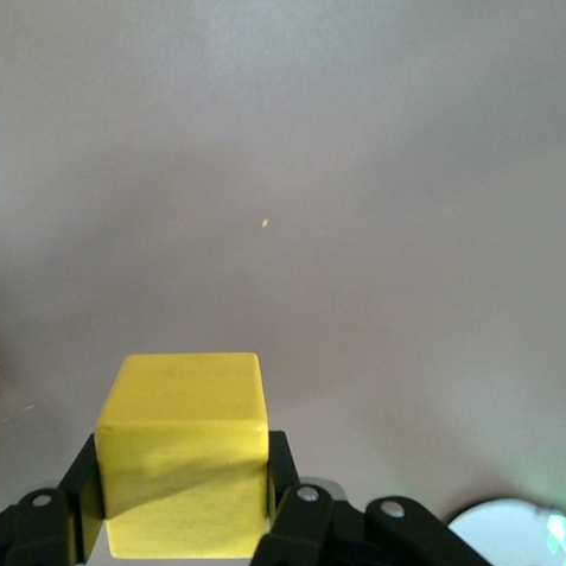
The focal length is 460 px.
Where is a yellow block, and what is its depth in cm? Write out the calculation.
Pixel: (182, 427)
Endpoints: (98, 457), (267, 455)
Size in the image = sqrt((267 - 98)^2 + (457 - 455)^2) = 169 px
Real size: about 5.0 cm
Depth = focal length * real size / size in the image = 460 * 5.0 / 169 = 13.6 cm
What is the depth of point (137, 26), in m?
0.355
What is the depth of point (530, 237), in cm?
44.0
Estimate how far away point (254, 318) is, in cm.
45.9
